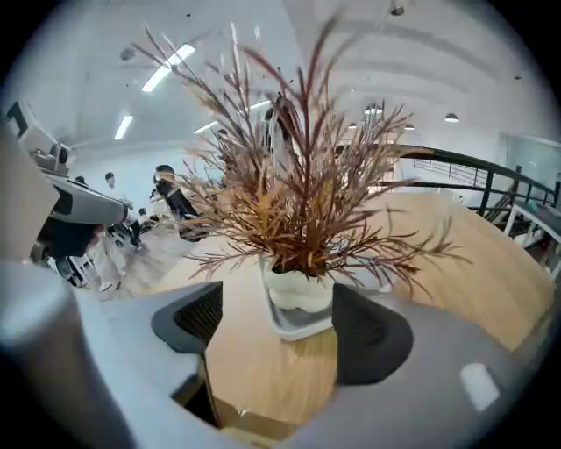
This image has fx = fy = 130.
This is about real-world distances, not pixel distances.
What distance is there between point (388, 196) and point (382, 207)? A rough figure will do. Looks like 159 millimeters.
Looking at this photo, what's the depth of point (382, 207)? A rough figure will do. Somewhere near 445 millimeters.
Compute the depth of point (388, 196) in camera coordinates. A rough figure will do. Its depth is about 528 millimeters.
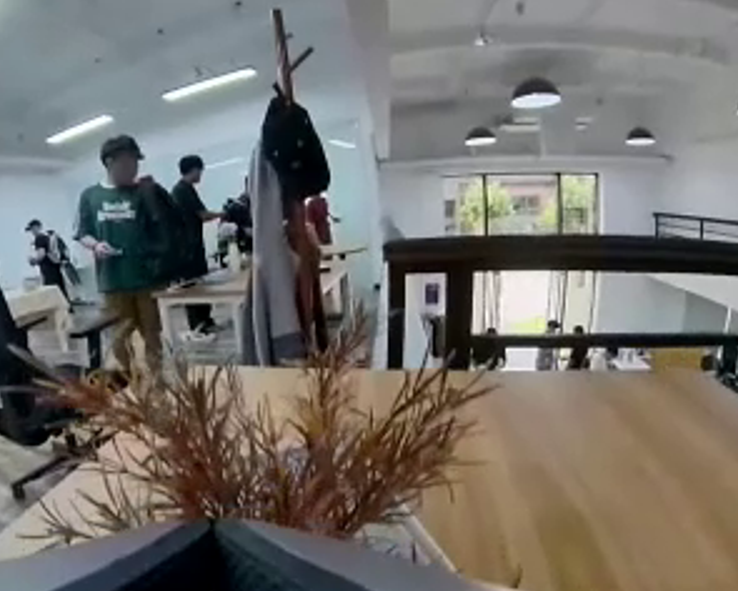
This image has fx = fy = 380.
What distance is there between point (166, 306) and point (379, 406)? A rough figure will do. Looks like 1717 millimeters.
Looking at this photo, what's the depth of point (308, 136)? A rough figure will do. Somewhere near 982 millimeters.
Compute the depth of point (133, 266) in camera coordinates. A rough figure will do. Its depth is about 1867 millimeters.
